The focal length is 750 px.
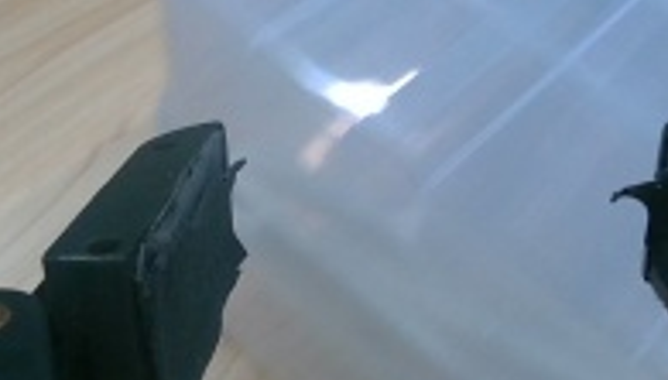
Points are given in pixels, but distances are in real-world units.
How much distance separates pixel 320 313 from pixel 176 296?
0.219m

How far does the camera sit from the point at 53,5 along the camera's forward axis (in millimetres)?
380

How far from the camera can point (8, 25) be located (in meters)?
0.371

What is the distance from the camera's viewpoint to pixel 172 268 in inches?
3.29

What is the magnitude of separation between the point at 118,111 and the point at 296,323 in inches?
5.20

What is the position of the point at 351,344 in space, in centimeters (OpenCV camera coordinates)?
(0.7, 6.1, 29.5)

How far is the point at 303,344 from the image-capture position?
0.964 feet

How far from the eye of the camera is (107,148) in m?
0.337

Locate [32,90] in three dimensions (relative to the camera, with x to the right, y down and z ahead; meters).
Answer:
(-0.137, -0.045, 0.351)

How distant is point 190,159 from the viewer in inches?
3.85

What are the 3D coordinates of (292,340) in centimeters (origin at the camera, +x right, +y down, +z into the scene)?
(-1.6, 5.9, 29.4)

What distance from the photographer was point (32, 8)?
0.378 meters

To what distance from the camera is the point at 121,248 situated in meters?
0.078

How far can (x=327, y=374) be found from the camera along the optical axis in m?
0.288
